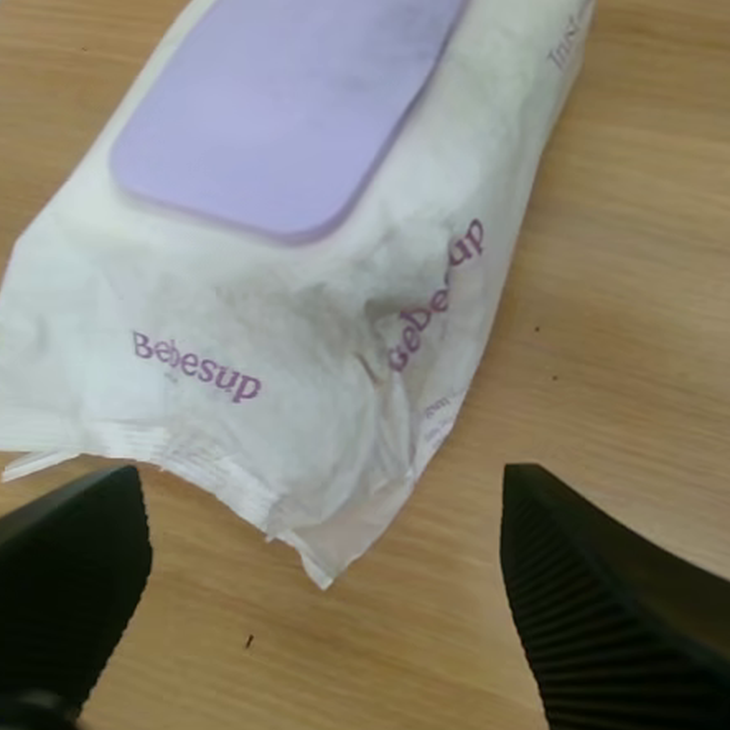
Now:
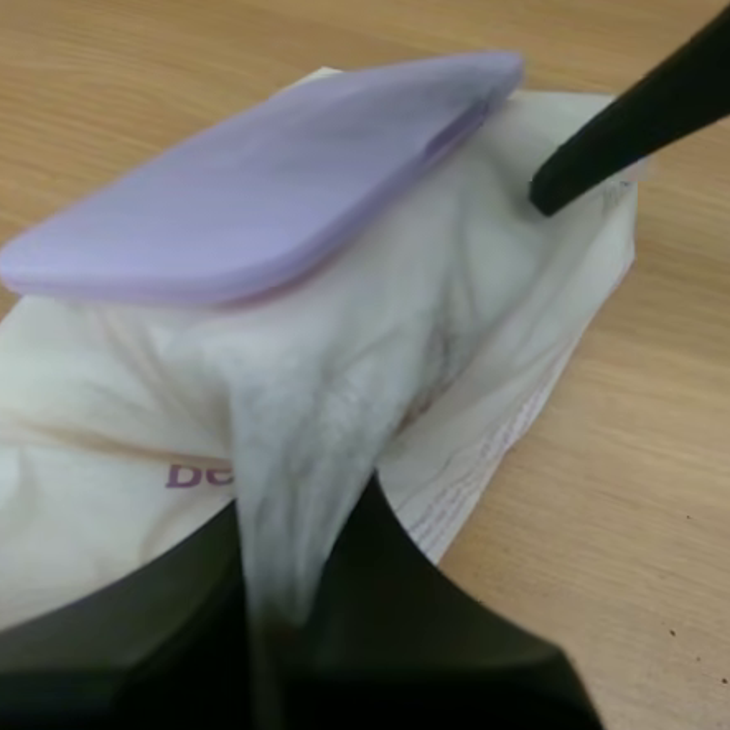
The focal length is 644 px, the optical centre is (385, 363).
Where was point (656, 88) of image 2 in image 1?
moved
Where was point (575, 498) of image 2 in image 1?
[683, 253]
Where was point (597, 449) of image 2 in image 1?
[703, 212]
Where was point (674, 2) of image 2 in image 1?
out of view
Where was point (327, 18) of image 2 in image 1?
out of view
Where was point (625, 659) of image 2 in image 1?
out of view
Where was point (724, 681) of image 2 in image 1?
out of view
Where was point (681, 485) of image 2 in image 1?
out of view
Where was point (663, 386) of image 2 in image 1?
out of view
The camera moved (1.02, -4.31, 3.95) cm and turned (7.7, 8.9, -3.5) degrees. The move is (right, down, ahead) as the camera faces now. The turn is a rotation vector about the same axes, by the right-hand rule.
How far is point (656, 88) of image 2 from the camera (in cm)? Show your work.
Same point in image 1: it moved, so can't triangulate
Depth by eye ≈ 9.1 cm
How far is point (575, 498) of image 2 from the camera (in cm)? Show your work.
Same point in image 1: (683, 253)
Lens distortion: small
Without the rotation = (683, 253) rotated by (-7.7, -8.9, 3.5) degrees = (569, 359)
Disparity in y = 359 - 498 = -139 px
Pixels from centre = 359 - 363 = -4 px
Depth = (focal length × move down - pixels from centre × move ahead) / disparity = (644 × (-4.31) - (-4) × 3.95) / (-139) = (-2775.64 - (-15.8)) / (-139) = -2759.84 / (-139) = 19.9 cm
